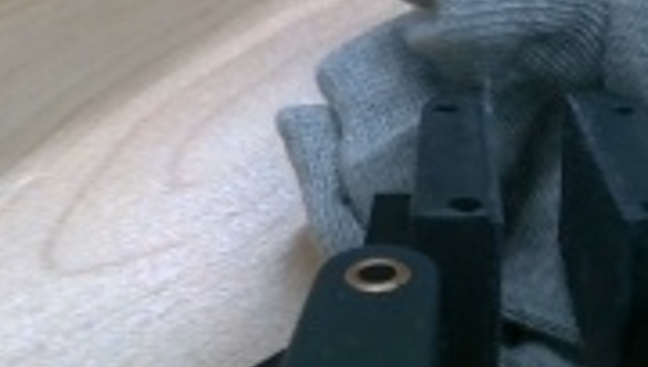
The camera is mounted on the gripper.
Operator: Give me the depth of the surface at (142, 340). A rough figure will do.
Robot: About 5 inches.
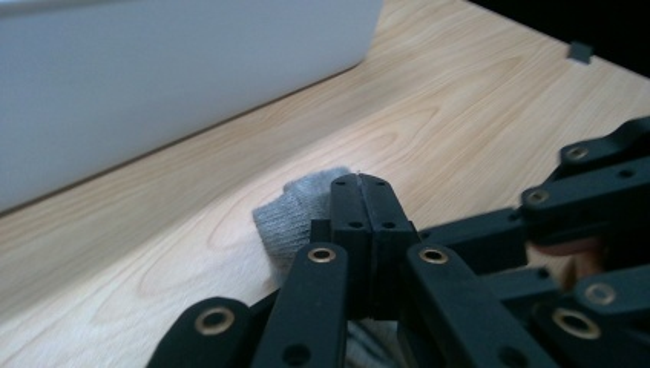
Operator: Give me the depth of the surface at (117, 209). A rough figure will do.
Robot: About 6 inches.
